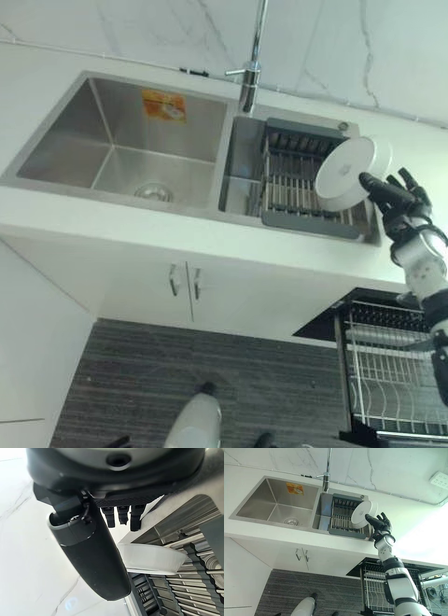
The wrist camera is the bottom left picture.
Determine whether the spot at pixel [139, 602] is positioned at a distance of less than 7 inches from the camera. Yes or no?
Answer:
no
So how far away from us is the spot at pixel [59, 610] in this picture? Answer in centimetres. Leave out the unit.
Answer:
42
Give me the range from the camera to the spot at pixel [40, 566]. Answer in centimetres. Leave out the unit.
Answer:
44
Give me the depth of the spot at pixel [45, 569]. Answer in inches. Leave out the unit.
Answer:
17
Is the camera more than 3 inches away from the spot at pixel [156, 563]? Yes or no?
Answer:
yes
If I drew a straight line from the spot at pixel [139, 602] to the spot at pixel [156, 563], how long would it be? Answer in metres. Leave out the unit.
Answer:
0.26
